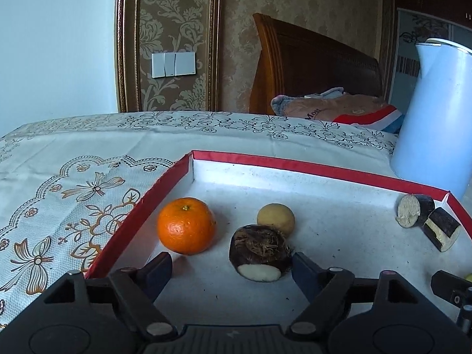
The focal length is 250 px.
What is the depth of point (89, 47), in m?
0.59
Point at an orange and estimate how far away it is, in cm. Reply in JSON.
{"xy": [186, 225], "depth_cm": 16.0}
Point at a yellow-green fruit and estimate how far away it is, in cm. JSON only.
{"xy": [275, 215], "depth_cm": 18.5}
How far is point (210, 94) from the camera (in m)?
0.94
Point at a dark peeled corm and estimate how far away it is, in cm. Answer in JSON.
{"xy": [259, 251], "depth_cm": 15.2}
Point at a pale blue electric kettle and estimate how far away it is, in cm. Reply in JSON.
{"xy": [435, 125], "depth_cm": 24.2}
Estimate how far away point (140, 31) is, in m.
0.63
